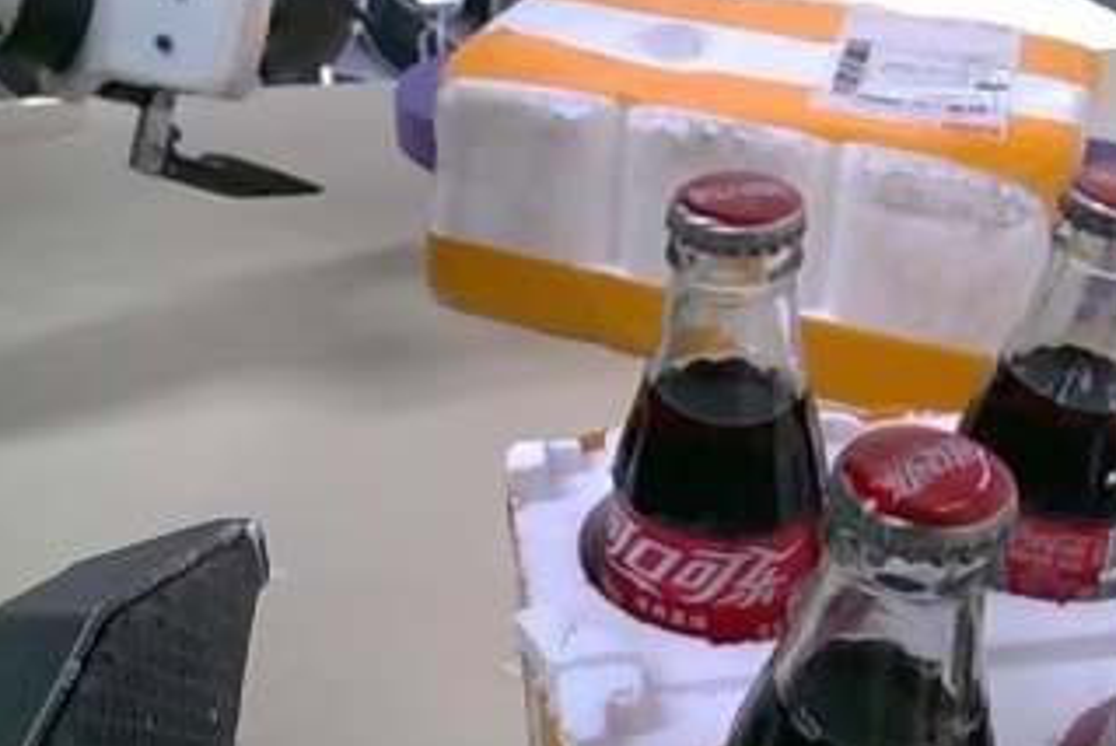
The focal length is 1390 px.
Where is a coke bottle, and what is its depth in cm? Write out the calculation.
Location: (701, 544)
Edges: (678, 628), (794, 195)
Span in pixels = sqrt((794 - 678)**2 + (628 - 195)**2) = 448 px
Physical span ~ 9.5 cm
Depth = focal length * physical span / span in pixels = 1390 * 9.5 / 448 = 29.5 cm
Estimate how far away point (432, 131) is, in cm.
65.2
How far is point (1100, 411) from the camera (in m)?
0.30
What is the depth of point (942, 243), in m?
0.50
